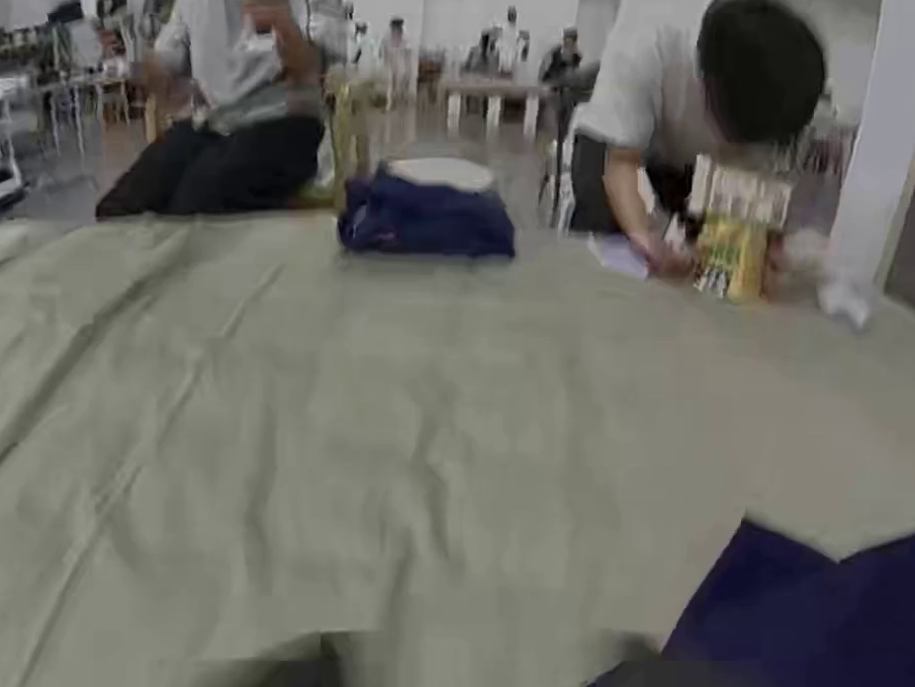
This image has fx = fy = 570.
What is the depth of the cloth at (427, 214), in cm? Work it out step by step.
Actual size ≈ 24.9 cm
Edge pixels: (342, 209), (510, 220)
Apparent size = √((510 − 342)² + (220 − 209)²) = 168 px
Depth = focal length × actual size / apparent size = 570 × 24.9 / 168 = 84.5 cm
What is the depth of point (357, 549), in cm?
36.7
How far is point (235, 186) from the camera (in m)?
1.029
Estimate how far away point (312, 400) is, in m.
0.500
